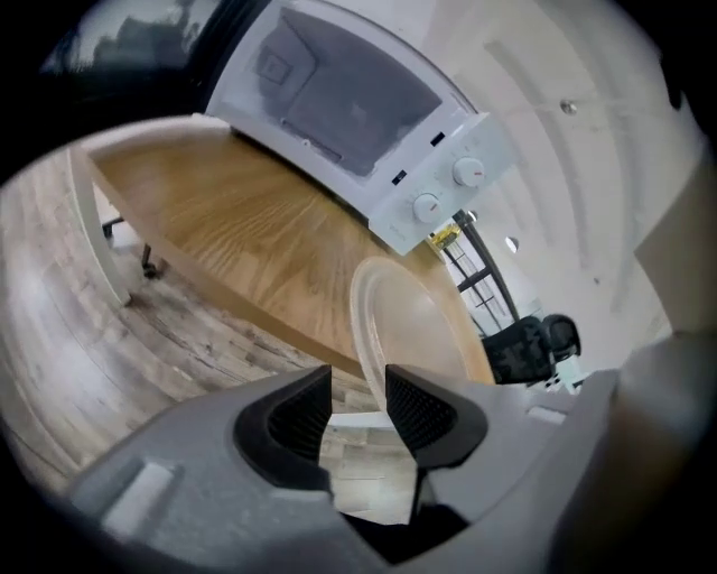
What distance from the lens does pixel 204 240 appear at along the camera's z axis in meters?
0.085

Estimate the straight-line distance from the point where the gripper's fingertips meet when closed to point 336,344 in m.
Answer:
0.025

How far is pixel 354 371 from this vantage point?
0.126 meters

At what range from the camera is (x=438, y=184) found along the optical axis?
19.4 cm

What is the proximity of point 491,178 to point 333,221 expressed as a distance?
0.755 ft

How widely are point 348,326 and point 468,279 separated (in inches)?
53.71

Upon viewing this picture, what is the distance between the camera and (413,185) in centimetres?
20.2

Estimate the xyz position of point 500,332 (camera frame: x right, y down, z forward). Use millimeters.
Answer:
(706, 244, 671)

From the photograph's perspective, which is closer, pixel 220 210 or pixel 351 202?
pixel 220 210

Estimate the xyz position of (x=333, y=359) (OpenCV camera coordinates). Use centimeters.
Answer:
(-1.7, 5.4, 11.3)

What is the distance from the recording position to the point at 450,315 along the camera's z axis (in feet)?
1.178

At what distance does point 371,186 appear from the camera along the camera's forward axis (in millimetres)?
234

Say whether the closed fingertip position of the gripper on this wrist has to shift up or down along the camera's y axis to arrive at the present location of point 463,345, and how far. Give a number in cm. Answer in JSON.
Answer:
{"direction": "down", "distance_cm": 8.2}

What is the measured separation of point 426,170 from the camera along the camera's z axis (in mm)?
189

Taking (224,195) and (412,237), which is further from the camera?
(412,237)

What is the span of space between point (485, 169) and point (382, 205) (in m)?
0.155

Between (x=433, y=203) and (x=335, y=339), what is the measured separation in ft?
0.672

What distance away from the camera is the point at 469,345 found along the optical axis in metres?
0.356

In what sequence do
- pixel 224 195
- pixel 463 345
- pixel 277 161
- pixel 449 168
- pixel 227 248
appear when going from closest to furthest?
pixel 227 248
pixel 224 195
pixel 449 168
pixel 277 161
pixel 463 345

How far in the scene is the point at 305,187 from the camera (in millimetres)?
226

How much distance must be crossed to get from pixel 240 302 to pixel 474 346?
50.1 cm

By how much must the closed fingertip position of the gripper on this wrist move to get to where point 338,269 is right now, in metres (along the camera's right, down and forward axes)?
(-0.026, -0.067, 0.055)

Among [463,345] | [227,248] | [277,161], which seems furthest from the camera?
[463,345]

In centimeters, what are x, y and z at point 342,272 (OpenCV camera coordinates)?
(-1.5, -1.0, 16.6)

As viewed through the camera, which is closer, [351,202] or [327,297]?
[327,297]

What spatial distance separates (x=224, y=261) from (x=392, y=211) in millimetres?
213

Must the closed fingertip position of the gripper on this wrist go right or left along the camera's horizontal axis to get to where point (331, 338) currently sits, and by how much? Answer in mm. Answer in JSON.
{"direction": "left", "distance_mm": 26}
